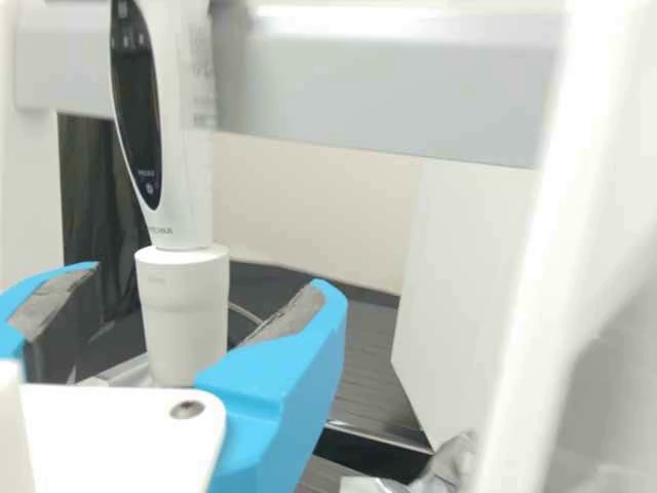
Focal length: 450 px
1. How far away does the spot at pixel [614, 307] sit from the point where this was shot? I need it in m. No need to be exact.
It's about 0.22 metres away.
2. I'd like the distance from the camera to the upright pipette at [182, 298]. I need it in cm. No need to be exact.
18 centimetres from the camera.
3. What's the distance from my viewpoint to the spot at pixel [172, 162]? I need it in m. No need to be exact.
Approximately 0.17 metres.
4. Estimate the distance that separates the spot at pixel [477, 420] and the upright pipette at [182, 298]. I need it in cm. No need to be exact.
~25 centimetres
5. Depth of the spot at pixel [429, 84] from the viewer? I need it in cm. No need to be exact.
Approximately 16 centimetres.
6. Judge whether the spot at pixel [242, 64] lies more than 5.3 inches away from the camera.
yes
